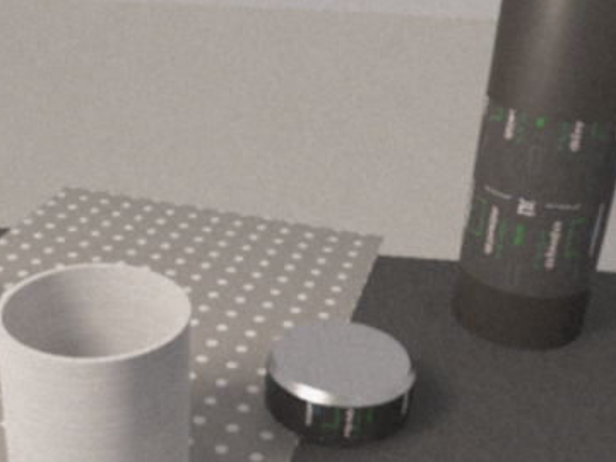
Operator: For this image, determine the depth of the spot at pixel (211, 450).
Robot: 50 cm
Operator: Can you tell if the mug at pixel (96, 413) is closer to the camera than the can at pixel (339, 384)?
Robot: yes
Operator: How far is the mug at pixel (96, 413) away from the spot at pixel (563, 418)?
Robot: 29 cm
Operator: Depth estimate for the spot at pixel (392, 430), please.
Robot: 51 cm
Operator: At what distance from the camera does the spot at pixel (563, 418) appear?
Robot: 55 cm
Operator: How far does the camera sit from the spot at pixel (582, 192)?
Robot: 57 cm
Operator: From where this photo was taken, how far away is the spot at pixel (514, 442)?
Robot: 53 cm
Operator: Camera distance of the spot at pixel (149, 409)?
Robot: 41 cm
